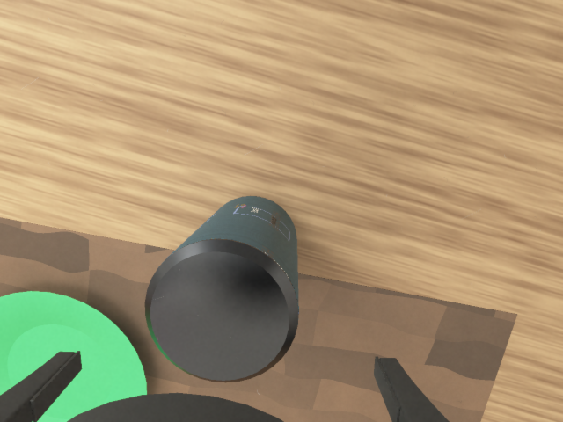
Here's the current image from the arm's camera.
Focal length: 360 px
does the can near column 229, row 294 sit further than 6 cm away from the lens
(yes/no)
Yes.
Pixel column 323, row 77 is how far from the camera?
About 24.6 cm.
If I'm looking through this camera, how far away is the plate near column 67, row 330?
About 28.6 cm.
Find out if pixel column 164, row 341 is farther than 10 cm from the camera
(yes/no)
Yes.
